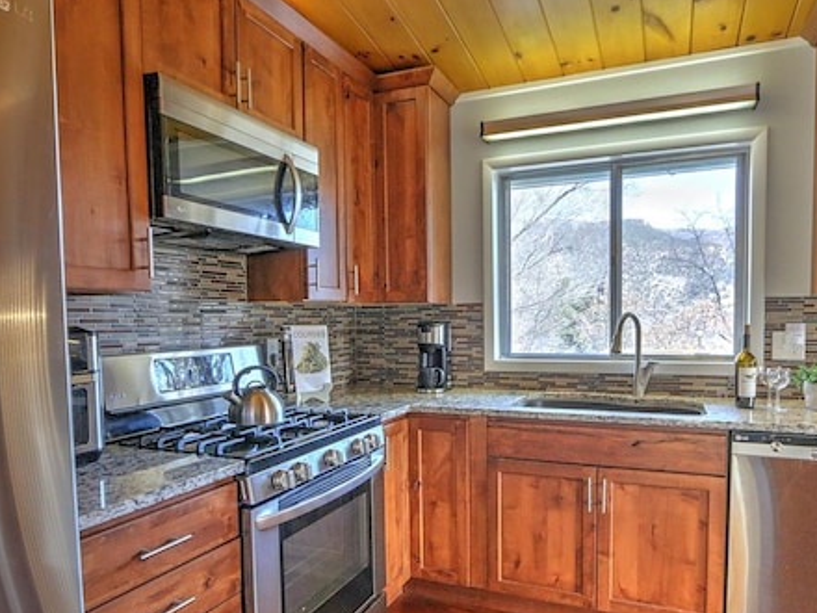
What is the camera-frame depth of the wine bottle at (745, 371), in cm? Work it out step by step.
Edges: (746, 324), (748, 409)
Real size across the line of sight ~ 33.9 cm
Apparent size = sqrt((748 - 746)**2 + (409 - 324)**2) = 85 px
Focal length ~ 580 px
Depth = focal length * real size / apparent size = 580 * 33.9 / 85 = 231.3 cm
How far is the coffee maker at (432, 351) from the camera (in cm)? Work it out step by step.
Edges: (434, 321), (434, 391)
Real size across the line of sight ~ 34.2 cm
Apparent size = 391 - 321 = 70 px
Depth = focal length * real size / apparent size = 580 * 34.2 / 70 = 283.4 cm
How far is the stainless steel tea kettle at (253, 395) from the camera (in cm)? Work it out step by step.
Edges: (255, 364), (255, 426)
Real size across the line of sight ~ 19.1 cm
Apparent size = 426 - 364 = 62 px
Depth = focal length * real size / apparent size = 580 * 19.1 / 62 = 178.7 cm
